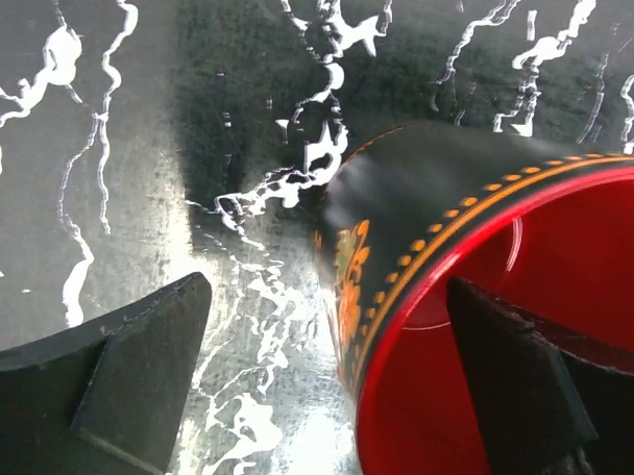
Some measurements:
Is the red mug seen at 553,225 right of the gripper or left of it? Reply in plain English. From the hand's current position, the red mug seen at 553,225 is to the right.
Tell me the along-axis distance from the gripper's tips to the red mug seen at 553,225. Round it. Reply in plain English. The approach-axis offset between the TCP and the red mug seen at 553,225 is 1 in.
